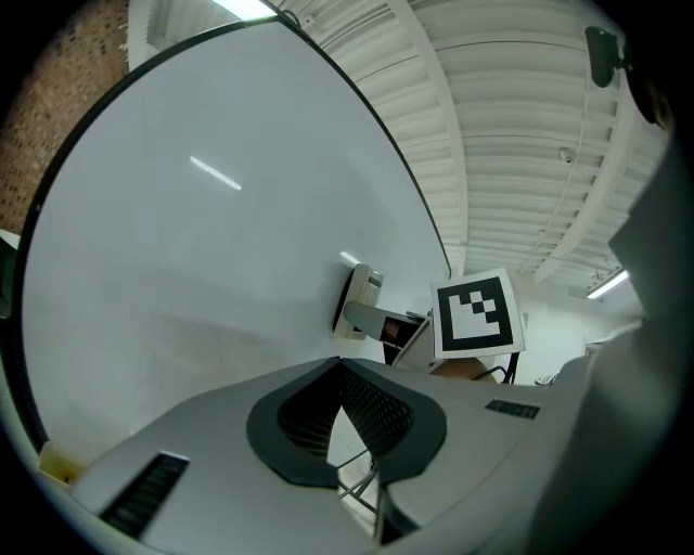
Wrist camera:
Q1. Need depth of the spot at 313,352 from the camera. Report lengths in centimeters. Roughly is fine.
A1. 24 centimeters

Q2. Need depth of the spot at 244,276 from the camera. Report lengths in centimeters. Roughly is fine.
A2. 17 centimeters

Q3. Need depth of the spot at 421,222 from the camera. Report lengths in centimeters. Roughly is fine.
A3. 54 centimeters

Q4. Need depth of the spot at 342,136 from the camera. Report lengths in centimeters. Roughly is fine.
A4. 26 centimeters

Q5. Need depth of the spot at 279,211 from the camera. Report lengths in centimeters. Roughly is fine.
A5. 19 centimeters

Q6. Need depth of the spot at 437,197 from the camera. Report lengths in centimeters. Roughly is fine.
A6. 184 centimeters

